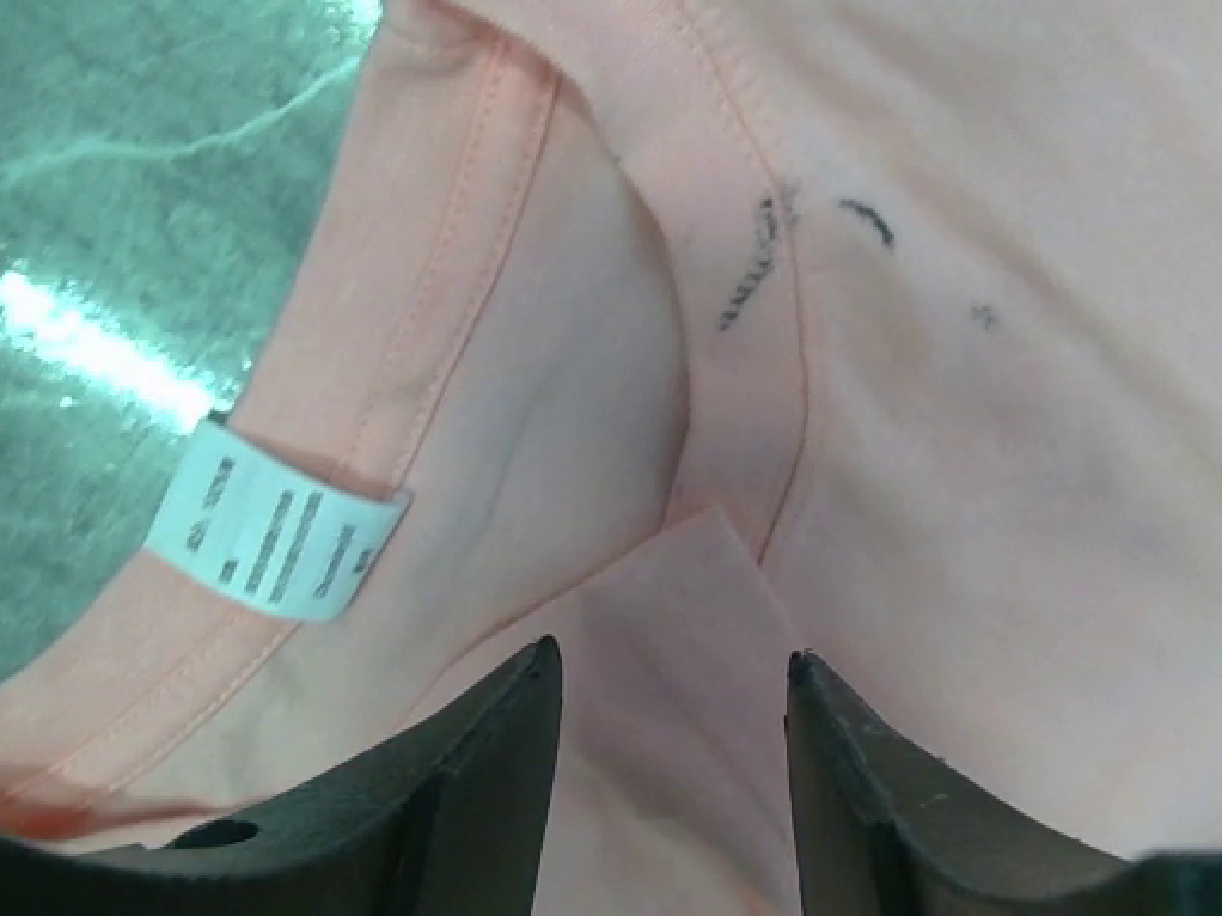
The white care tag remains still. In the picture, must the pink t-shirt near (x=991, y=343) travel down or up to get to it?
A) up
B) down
B)
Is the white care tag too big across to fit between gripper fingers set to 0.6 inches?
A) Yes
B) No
A)
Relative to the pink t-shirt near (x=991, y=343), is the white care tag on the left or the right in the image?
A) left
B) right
A)
